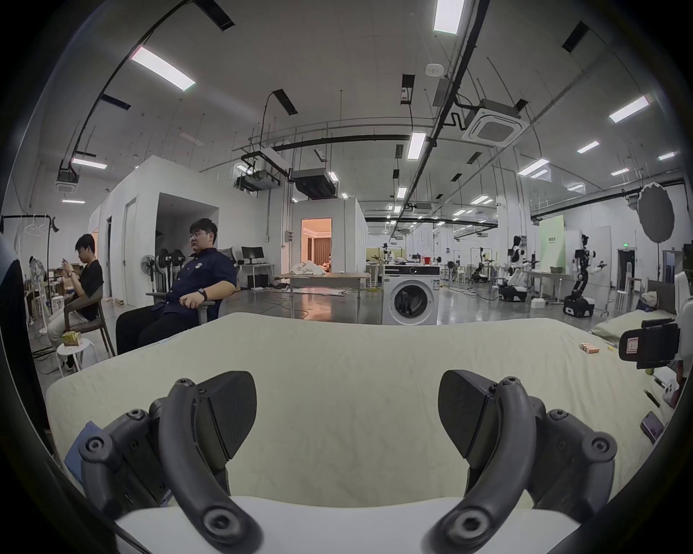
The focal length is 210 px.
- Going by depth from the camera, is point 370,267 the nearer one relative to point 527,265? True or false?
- False
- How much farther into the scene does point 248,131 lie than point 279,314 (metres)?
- Around 1.90 m
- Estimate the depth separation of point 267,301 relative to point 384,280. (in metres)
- Around 2.14 m
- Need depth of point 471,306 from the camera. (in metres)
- Around 3.62 m
